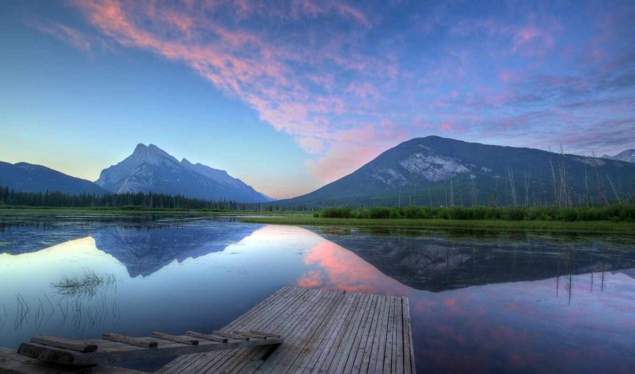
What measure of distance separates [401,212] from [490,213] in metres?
18.6

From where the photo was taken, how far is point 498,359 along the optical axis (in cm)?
904

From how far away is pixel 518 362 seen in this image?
888cm

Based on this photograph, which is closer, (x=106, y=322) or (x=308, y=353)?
(x=308, y=353)

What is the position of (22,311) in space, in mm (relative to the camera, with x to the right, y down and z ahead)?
(-11307, 4772, 11844)

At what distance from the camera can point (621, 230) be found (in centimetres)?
4672

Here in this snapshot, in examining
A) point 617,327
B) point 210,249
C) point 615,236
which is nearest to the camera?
point 617,327

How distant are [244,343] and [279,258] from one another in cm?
1807

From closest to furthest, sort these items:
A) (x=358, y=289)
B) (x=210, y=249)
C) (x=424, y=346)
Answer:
1. (x=424, y=346)
2. (x=358, y=289)
3. (x=210, y=249)

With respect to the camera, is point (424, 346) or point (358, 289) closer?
point (424, 346)

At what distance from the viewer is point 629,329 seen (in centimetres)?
1157

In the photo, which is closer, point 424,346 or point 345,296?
point 424,346

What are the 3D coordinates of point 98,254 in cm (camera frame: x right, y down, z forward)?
(-1759, 541, 2478)

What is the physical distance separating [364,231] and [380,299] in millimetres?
36591

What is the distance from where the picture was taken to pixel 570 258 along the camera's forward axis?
82.8 feet

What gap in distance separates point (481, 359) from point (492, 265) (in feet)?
53.3

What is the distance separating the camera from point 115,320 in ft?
36.8

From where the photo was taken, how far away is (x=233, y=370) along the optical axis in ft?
24.4

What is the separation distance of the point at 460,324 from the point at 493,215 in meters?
60.6

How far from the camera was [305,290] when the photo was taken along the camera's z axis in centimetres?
1518

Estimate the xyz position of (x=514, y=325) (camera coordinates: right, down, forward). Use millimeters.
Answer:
(7497, 5256, 11766)

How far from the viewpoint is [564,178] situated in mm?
75500

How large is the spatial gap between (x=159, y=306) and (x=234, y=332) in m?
6.49
